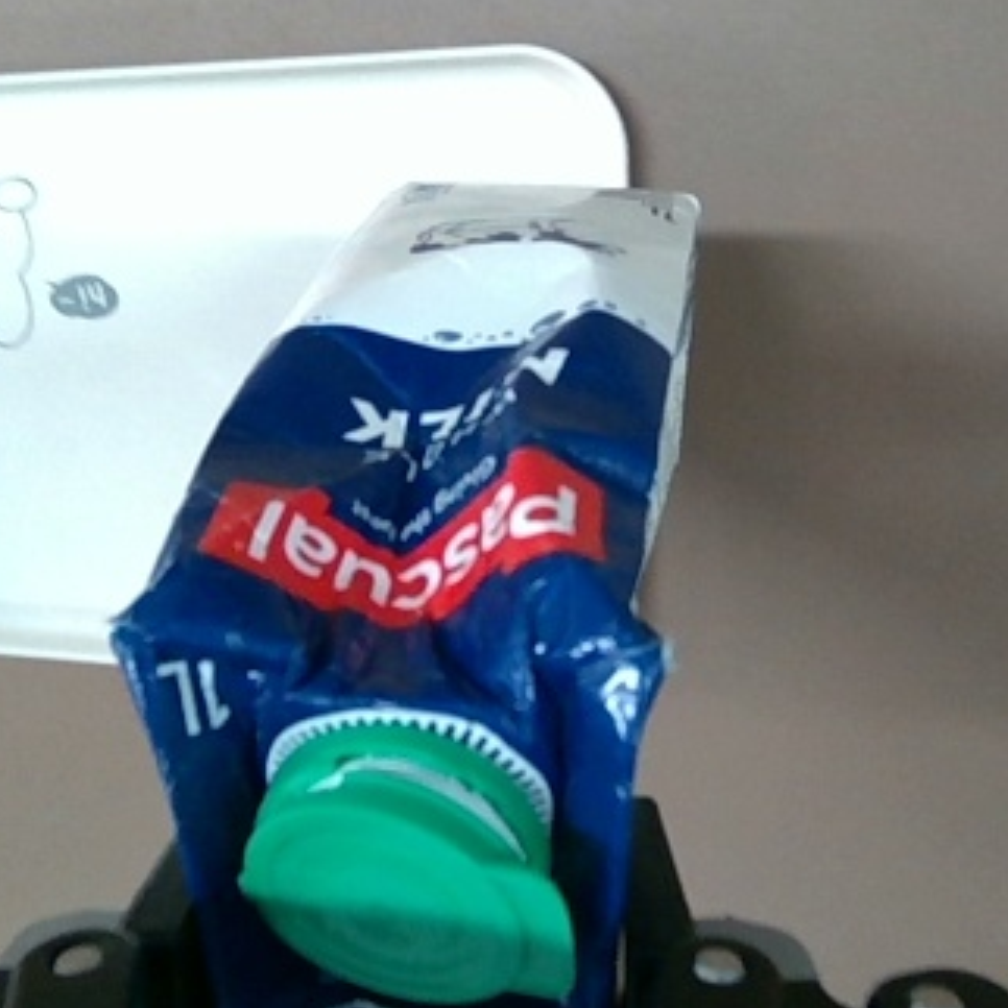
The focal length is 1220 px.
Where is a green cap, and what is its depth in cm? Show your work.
Position in the image: (399, 843)
Edges: (245, 859), (549, 859)
Size in pixels = 549 - 245 = 304 px
Real size: about 3.0 cm
Depth = focal length * real size / size in pixels = 1220 * 3.0 / 304 = 12.0 cm
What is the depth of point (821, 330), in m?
0.39
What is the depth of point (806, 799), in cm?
42.8
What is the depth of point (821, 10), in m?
0.36
